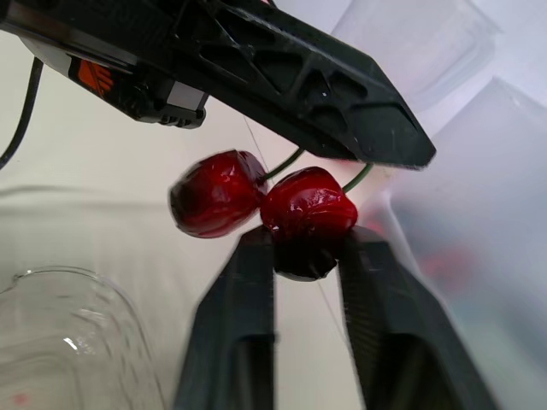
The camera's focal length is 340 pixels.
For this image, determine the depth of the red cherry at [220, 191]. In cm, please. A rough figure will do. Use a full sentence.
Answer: Relative to the camera, the red cherry at [220, 191] sits at a depth of 9 cm.
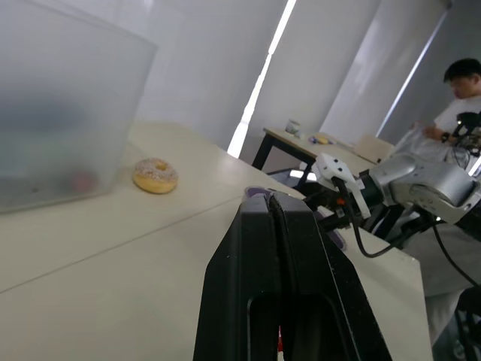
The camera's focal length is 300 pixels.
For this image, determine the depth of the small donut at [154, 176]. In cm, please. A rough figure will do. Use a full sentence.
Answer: Relative to the camera, the small donut at [154, 176] sits at a depth of 49 cm.
